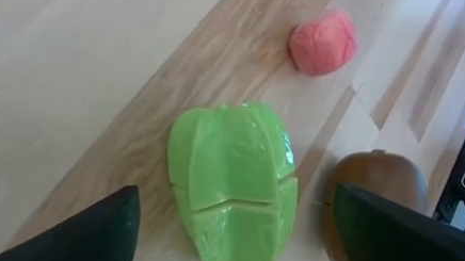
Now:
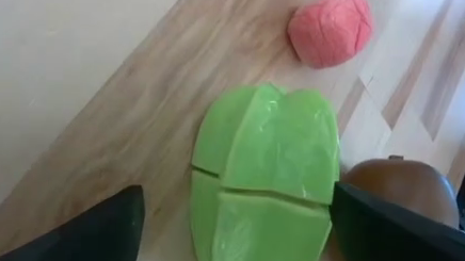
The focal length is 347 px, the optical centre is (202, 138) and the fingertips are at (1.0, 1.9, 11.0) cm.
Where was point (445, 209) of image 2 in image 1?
[416, 196]
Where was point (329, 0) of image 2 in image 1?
[321, 21]
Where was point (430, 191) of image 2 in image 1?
[404, 179]
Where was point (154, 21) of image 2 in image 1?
[182, 38]
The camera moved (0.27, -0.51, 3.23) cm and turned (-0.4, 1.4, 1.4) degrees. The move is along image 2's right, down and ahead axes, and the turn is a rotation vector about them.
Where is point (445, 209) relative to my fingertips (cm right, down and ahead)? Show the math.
Match in image 1: (416, 196)
Lens distortion: small
Corrected for the turn = (416, 196) rotated by (0.4, -1.4, -1.4) degrees = (406, 188)
Shift in x = 406 - 445 = -39 px
Pixels from centre = 406 - 202 = 204 px
Depth = (focal length * move right - pixels from centre * move ahead) / shift = (347 * 0.27 - 204 * 3.23) / (-39) = (93.69 - 658.92) / (-39) = -565.23 / (-39) = 14.5 cm
Right of the camera = (x - centre x) * depth / focal length = (445 - 202) * 14.5 / 347 = 10.2 cm
Down from the camera = (y - centre y) * depth / focal length = (209 - 138) * 14.5 / 347 = 3.0 cm
Offset = (right, down, depth) - fingertips = (10.2, 3.0, 14.5) - (1.0, 1.9, 11.0) = (9.2, 1.1, 3.5) cm
Is that point where the fingertips would close? no
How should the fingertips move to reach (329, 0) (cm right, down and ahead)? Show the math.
Match in image 1: (321, 21)
Lens distortion: small
Corrected for the turn = (321, 21) rotated by (0.4, -1.4, -1.4) degrees = (309, 16)
Shift in x = 309 - 329 = -20 px
Pixels from centre = 309 - 202 = 107 px
Depth = (focal length * move right - pixels from centre * move ahead) / shift = (347 * 0.27 - 107 * 3.23) / (-20) = (93.69 - 345.61) / (-20) = -251.92 / (-20) = 12.6 cm
Right of the camera = (x - centre x) * depth / focal length = (329 - 202) * 12.6 / 347 = 4.6 cm
Down from the camera = (y - centre y) * depth / focal length = (0 - 138) * 12.6 / 347 = -5.0 cm
Offset = (right, down, depth) - fingertips = (4.6, -5.0, 12.6) - (1.0, 1.9, 11.0) = (3.6, -6.9, 1.6) cm
Is that point where the fingertips would close? no
